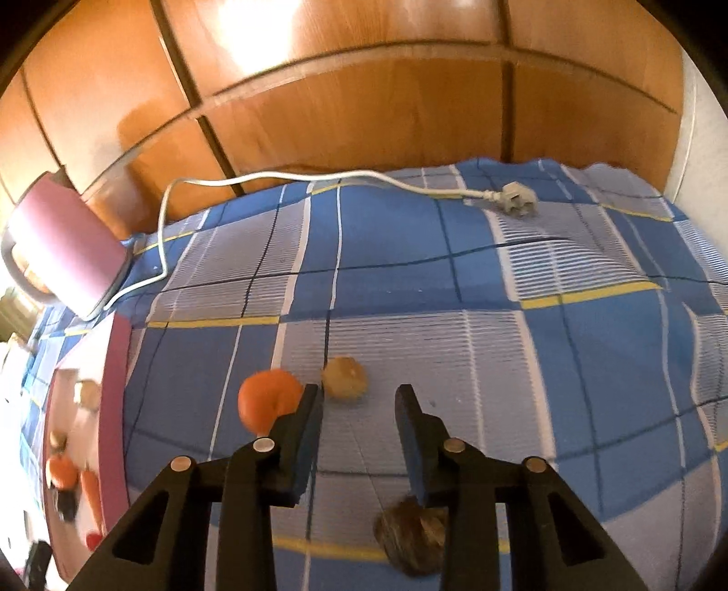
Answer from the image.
please estimate depth for the dark fruit at x=412, y=541
a. 44 mm b. 90 mm
Answer: b.
what is distance of the small tan fruit at x=345, y=377 to the camera
a. 151 mm b. 81 mm
Answer: a.
What's the distance to the spot at pixel x=401, y=129 from the camera position?
a. 280 mm b. 474 mm
Answer: a.
Distance between the dark fruit at x=412, y=541 and the small tan fruit at x=345, y=377 please
a. 28 mm b. 170 mm c. 51 mm d. 93 mm
Answer: d.
How far away from the viewer does the spot at pixel x=139, y=222 sit?
a. 267 mm b. 388 mm
Answer: b.
distance from the spot at pixel x=474, y=349 to the spot at pixel x=139, y=222?
a. 1099 mm b. 574 mm c. 2103 mm
Answer: b.
Report the depth value at the spot at pixel x=179, y=205.
a. 805 mm b. 368 mm
Answer: b.
Need depth of the spot at pixel x=474, y=349 from the camera.
a. 164 mm b. 256 mm c. 399 mm d. 622 mm
Answer: a.
